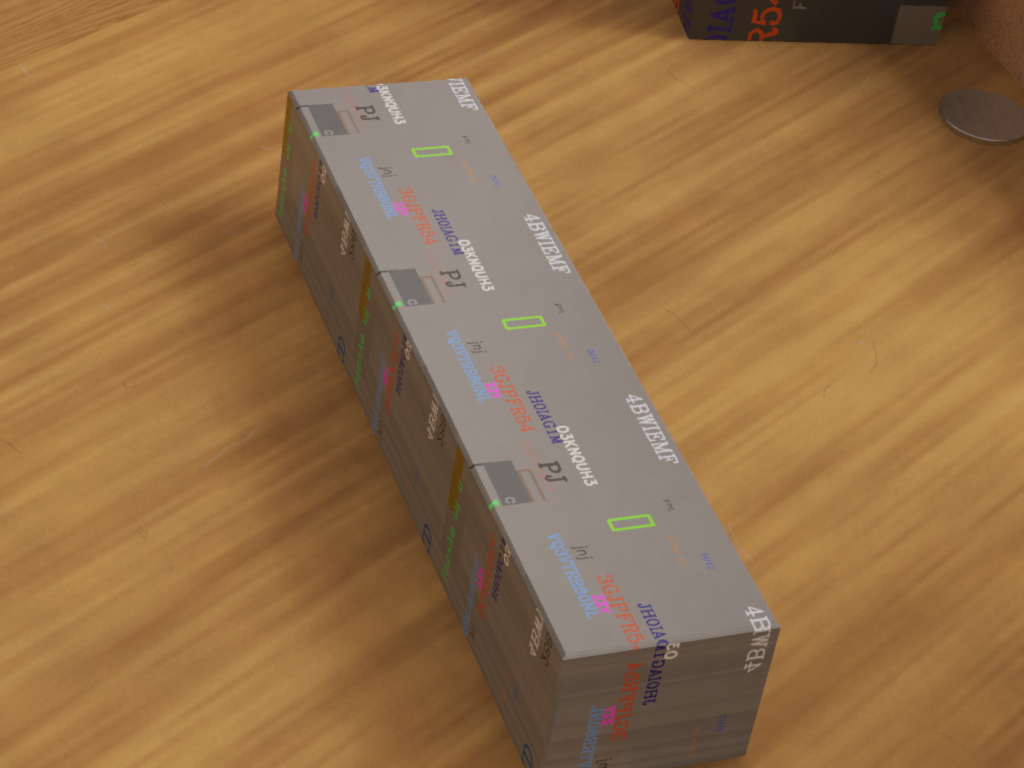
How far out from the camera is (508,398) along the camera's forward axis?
57.5cm

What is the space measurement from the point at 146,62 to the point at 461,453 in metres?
0.210

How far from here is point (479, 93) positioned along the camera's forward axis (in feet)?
2.413

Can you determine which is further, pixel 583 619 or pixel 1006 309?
pixel 1006 309

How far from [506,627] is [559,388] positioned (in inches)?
2.35

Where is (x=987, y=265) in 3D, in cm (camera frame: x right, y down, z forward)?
(12.3, -3.1, 70.5)

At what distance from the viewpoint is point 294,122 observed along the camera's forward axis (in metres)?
0.653

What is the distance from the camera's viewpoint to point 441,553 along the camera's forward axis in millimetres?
581

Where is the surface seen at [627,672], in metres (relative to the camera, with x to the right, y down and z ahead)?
(0.022, 0.056, 0.526)

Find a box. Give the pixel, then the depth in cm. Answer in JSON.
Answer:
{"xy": [520, 436], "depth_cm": 56.6}

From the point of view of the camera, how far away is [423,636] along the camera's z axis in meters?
0.571

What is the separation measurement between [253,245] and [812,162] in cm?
15.9

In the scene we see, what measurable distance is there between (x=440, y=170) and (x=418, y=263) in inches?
1.48

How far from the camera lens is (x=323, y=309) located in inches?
25.45

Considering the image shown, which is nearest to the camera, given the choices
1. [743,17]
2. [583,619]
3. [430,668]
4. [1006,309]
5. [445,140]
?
[583,619]

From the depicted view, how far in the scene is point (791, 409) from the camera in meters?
0.647

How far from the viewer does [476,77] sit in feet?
2.433

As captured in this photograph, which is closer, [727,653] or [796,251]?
[727,653]
